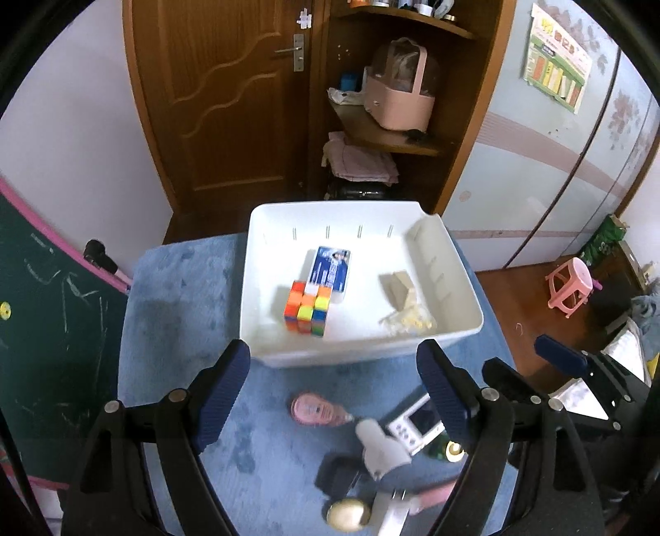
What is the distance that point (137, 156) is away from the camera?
0.82 metres

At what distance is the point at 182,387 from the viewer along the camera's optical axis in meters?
0.29

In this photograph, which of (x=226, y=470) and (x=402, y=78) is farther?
(x=402, y=78)

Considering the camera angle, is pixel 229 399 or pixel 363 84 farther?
pixel 363 84

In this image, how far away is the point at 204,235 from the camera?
4.048 feet

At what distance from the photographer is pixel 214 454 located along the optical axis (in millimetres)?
241

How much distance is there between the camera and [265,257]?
414 millimetres

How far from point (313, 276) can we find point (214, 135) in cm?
106.3

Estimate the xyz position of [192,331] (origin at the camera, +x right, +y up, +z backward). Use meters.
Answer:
(-0.208, -0.083, -0.335)

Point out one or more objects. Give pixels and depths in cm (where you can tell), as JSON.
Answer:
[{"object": "colourful puzzle cube", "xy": [307, 308], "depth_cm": 31.4}, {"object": "white bin", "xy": [267, 358], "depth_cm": 26.0}, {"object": "blue mat", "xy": [173, 312], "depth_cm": 34.7}, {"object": "chalkboard", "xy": [36, 312]}, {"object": "blue floss box", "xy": [332, 271], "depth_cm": 37.2}, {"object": "clear packet", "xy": [408, 320]}]

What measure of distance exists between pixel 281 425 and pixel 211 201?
1350 millimetres

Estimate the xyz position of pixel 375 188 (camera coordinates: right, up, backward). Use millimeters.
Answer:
(181, 357, -976)

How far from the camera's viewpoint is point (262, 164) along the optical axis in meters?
1.19

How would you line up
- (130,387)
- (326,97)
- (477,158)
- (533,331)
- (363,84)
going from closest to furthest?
(130,387) → (477,158) → (363,84) → (326,97) → (533,331)

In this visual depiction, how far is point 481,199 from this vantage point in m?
0.79

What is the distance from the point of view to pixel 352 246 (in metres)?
0.44

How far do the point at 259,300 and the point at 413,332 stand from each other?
0.23 m

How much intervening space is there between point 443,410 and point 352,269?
1.128 ft
